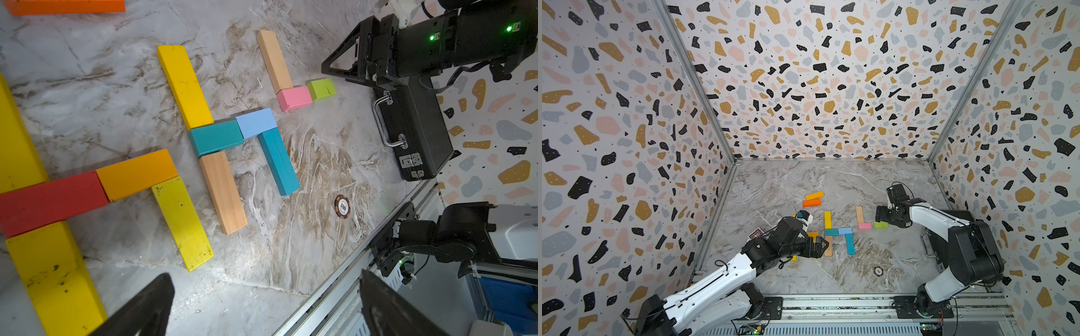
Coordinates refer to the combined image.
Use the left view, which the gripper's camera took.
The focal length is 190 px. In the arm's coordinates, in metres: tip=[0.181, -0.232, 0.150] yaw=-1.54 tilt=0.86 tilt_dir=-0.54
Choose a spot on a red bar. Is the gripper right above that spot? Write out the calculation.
Red bar: at (49, 200)
Where the gripper would land: (202, 250)
Error right in the image ~ -0.119 m
Error up in the image ~ 0.044 m
Image right, in the arm's axes = (cos(yaw), sin(yaw)) = (cos(-1.54), sin(-1.54)) = (0.031, -1.000)
Image up, in the arm's axes = (-sin(yaw), cos(yaw)) = (1.000, 0.031)
Move = error right * image right + error up * image up = -0.119 * (0.031, -1.000) + 0.044 * (1.000, 0.031) = (0.040, 0.120) m
New position = tip + move = (0.181, -0.232) + (0.040, 0.120) = (0.221, -0.112) m
Length of the move = sqrt(0.040**2 + 0.120**2) = 0.126 m
Lined up (within 0.02 m)? 0.126 >= 0.02, so no
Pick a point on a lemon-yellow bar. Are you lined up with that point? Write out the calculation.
Lemon-yellow bar: at (182, 223)
Where the gripper would land: (202, 250)
Error right in the image ~ -0.020 m
Error up in the image ~ 0.027 m
Image right, in the arm's axes = (cos(yaw), sin(yaw)) = (cos(-1.54), sin(-1.54)) = (0.031, -1.000)
Image up, in the arm's axes = (-sin(yaw), cos(yaw)) = (1.000, 0.031)
Move = error right * image right + error up * image up = -0.020 * (0.031, -1.000) + 0.027 * (1.000, 0.031) = (0.026, 0.021) m
New position = tip + move = (0.181, -0.232) + (0.026, 0.021) = (0.207, -0.211) m
Length of the move = sqrt(0.026**2 + 0.021**2) = 0.033 m
Lined up (within 0.02 m)? 0.033 >= 0.02, so no
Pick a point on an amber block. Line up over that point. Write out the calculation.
Amber block: at (137, 173)
Where the gripper would land: (202, 250)
Error right in the image ~ -0.065 m
Error up in the image ~ 0.070 m
Image right, in the arm's axes = (cos(yaw), sin(yaw)) = (cos(-1.54), sin(-1.54)) = (0.031, -1.000)
Image up, in the arm's axes = (-sin(yaw), cos(yaw)) = (1.000, 0.031)
Move = error right * image right + error up * image up = -0.065 * (0.031, -1.000) + 0.070 * (1.000, 0.031) = (0.068, 0.067) m
New position = tip + move = (0.181, -0.232) + (0.068, 0.067) = (0.249, -0.165) m
Length of the move = sqrt(0.068**2 + 0.067**2) = 0.095 m
Lined up to begin with (within 0.02 m)? 0.095 >= 0.02, so no
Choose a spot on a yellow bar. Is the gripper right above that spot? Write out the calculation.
Yellow bar: at (186, 85)
Where the gripper would land: (202, 250)
Error right in the image ~ -0.032 m
Error up in the image ~ 0.169 m
Image right, in the arm's axes = (cos(yaw), sin(yaw)) = (cos(-1.54), sin(-1.54)) = (0.031, -1.000)
Image up, in the arm's axes = (-sin(yaw), cos(yaw)) = (1.000, 0.031)
Move = error right * image right + error up * image up = -0.032 * (0.031, -1.000) + 0.169 * (1.000, 0.031) = (0.168, 0.037) m
New position = tip + move = (0.181, -0.232) + (0.168, 0.037) = (0.349, -0.195) m
Length of the move = sqrt(0.168**2 + 0.037**2) = 0.172 m
Lined up (within 0.02 m)? 0.172 >= 0.02, so no
